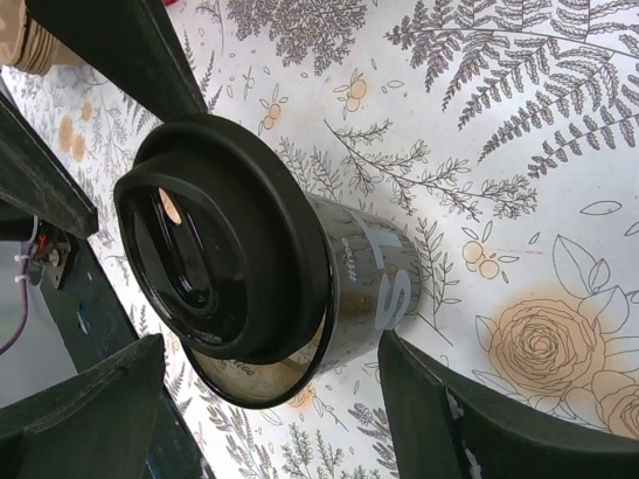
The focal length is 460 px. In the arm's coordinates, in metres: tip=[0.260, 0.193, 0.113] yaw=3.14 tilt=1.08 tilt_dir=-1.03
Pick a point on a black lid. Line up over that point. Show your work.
Black lid: at (235, 279)
Where the gripper would land: (271, 344)
Gap right in the image ≈ 0.003 m
Gap up in the image ≈ 0.021 m
Image right, in the arm's axes = (cos(yaw), sin(yaw)) = (cos(3.14), sin(3.14)) = (-1.000, 0.002)
Image up, in the arm's axes = (-sin(yaw), cos(yaw)) = (-0.002, -1.000)
Move = gap right · image right + gap up · image up = 0.003 · (-1.000, 0.002) + 0.021 · (-0.002, -1.000) = (-0.003, -0.021) m
Target = tip + move = (0.260, 0.193) + (-0.003, -0.021) = (0.257, 0.172) m
Length of the move = √((-0.003)² + (-0.021)²) = 0.021 m
Lined up to begin with (within 0.02 m)? 0.021 ≥ 0.02, so no
